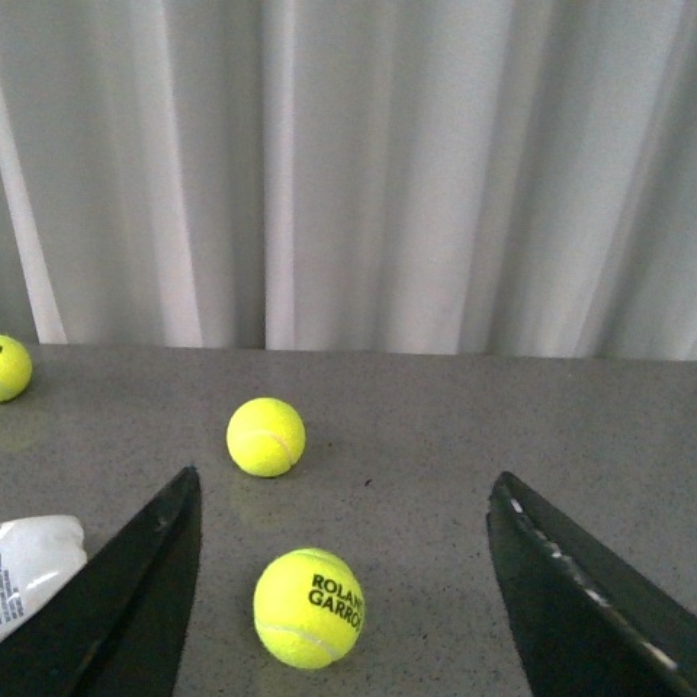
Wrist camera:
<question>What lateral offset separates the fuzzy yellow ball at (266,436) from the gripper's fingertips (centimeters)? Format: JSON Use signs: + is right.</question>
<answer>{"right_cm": -2.7}</answer>
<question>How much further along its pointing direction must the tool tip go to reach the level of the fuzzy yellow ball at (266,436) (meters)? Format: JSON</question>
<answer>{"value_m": 0.297}</answer>
